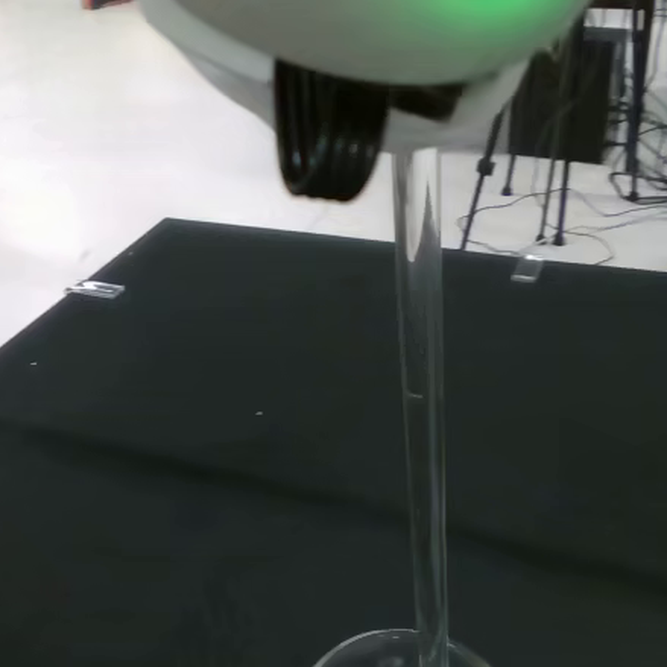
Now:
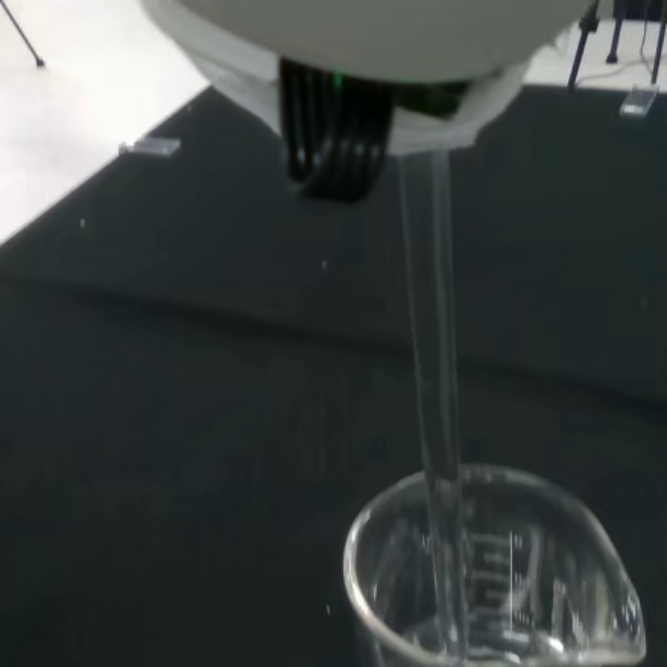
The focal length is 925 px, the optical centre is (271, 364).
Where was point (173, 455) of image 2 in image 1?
[126, 595]
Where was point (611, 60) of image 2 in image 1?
[506, 192]
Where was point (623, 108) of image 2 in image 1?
[514, 277]
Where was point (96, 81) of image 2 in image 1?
[20, 189]
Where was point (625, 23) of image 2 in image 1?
[518, 159]
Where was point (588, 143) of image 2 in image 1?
[488, 305]
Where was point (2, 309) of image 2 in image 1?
out of view
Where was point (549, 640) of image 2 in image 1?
out of view
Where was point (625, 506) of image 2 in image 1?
[524, 646]
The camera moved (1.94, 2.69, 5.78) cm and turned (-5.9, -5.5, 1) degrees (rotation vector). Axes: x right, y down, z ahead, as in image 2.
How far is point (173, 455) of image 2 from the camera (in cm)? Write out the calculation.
In image 1: (126, 595)
Lens distortion: small
Corrected for the turn = (126, 595) rotated by (5.9, 5.5, -1) degrees = (221, 496)
Shift in x = 221 - 173 = 48 px
Pixels from centre = 221 - 271 = -50 px
Depth = (focal length · move right - pixels from centre · move ahead) / shift = (925 · 1.94 - (-50) · 5.78) / 48 = (1794.5 - (-289)) / 48 = 2083.5 / 48 = 43.4 cm
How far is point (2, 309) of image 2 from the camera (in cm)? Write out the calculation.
In image 1: out of view, so can't triangulate
Depth ≈ 55.2 cm
